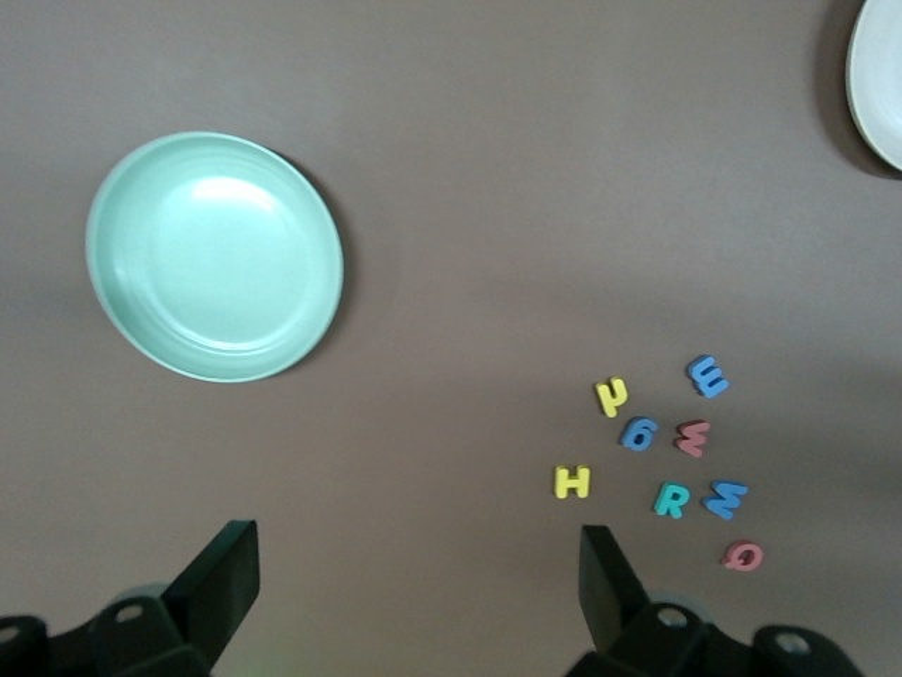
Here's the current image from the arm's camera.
Question: Find the left/right offset of the round pale green plate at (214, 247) relative to the tips of the gripper. Report lengths in cm. Format: JSON Count right as positive.
Answer: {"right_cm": -19.0}

Question: The round pale green plate: how far in front of the fingers, along the direction the hand points, in cm? Format: JSON
Answer: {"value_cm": 29.8}

Question: In the tool frame, what's the up-or-down component of the offset to the round pale green plate from the tool axis, in cm? Format: JSON Count down as positive.
Answer: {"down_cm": -11.7}

